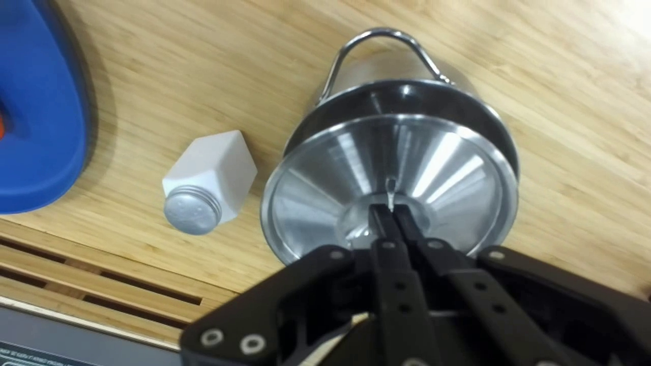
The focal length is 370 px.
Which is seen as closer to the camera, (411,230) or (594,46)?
(411,230)

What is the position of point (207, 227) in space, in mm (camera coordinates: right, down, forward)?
(-68, 24, 212)

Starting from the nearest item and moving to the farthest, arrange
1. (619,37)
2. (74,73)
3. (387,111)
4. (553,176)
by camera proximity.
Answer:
(387,111)
(619,37)
(74,73)
(553,176)

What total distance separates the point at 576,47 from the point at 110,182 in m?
0.33

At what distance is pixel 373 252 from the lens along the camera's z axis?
12.4 centimetres

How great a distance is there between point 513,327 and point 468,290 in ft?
0.05

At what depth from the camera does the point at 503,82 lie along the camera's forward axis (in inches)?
8.31

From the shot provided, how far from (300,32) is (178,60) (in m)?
0.08

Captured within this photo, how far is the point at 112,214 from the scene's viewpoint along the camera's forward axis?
317mm

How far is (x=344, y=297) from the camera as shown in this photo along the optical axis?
122 mm

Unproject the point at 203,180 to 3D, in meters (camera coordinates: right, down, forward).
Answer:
(-0.068, -0.002, 0.206)

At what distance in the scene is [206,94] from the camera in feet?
0.78

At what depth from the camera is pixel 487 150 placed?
15.6cm

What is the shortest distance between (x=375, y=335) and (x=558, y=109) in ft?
0.64

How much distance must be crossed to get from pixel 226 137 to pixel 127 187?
113mm

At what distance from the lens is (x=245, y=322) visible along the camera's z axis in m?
0.09

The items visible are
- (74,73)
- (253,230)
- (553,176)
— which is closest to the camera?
(74,73)

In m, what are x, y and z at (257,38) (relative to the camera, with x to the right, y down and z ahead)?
(-0.040, -0.083, 0.212)

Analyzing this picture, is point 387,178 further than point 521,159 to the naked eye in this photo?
No

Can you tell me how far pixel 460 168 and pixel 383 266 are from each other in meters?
0.07

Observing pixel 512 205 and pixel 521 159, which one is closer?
pixel 512 205

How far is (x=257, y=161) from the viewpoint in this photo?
26.5cm

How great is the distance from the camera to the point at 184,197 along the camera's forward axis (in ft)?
0.66
